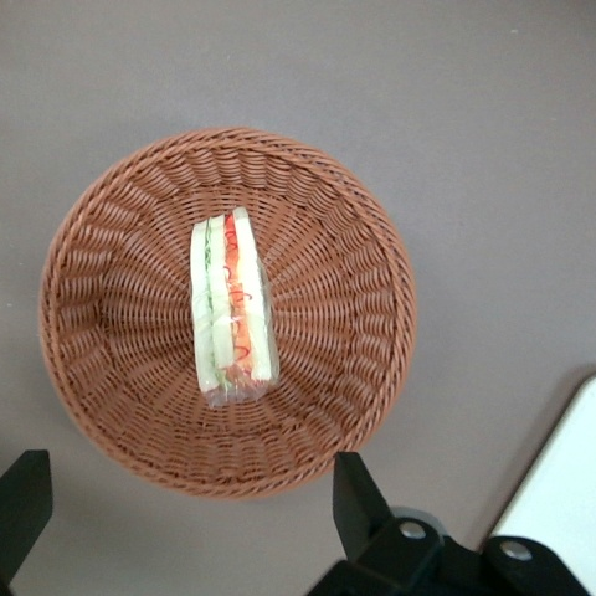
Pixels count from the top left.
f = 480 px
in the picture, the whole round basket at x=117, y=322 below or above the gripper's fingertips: Above
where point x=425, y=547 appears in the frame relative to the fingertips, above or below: Below
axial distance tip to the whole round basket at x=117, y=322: 26.0 centimetres
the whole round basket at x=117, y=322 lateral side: Left
